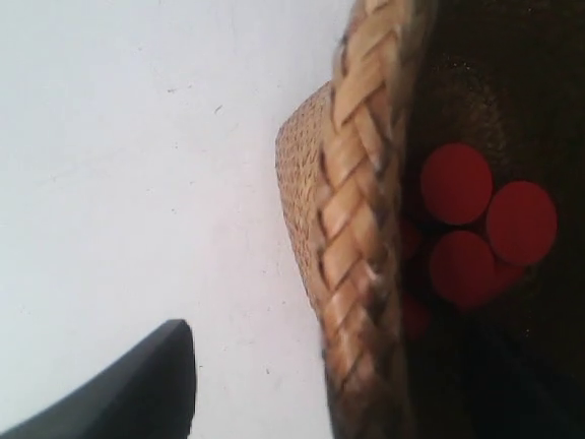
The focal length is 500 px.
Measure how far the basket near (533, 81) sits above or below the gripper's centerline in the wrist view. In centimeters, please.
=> up by 4.2 centimeters
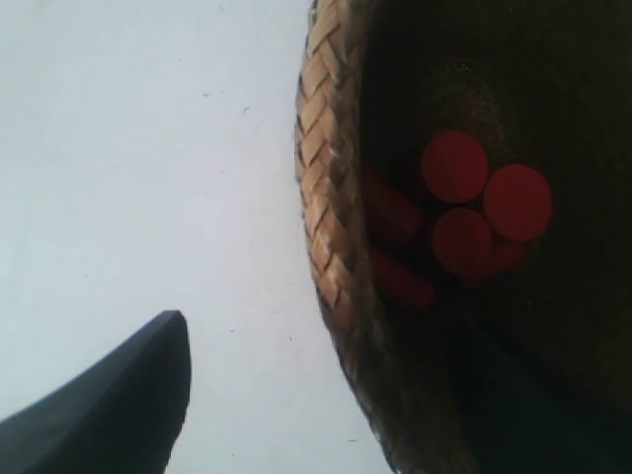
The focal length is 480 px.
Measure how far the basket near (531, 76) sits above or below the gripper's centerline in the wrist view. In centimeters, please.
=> up by 4.2 centimeters
